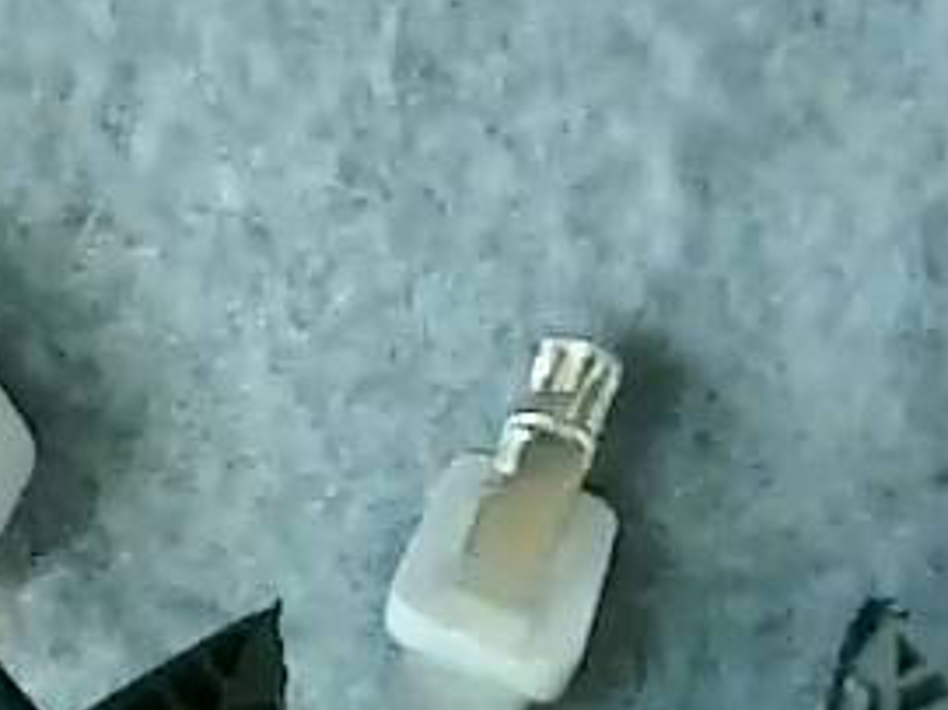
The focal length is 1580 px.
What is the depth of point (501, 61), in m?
0.117
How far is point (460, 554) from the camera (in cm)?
11.6
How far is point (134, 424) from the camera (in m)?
0.133
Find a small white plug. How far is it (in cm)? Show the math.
Position in the image: (501, 571)
Opposite edges: (388, 595), (578, 659)
Apparent size = sqrt((578 - 388)^2 + (659 - 595)^2) = 200 px
True size ≈ 1.4 cm
Distance = focal length * true size / apparent size = 1580 * 1.4 / 200 = 11.1 cm
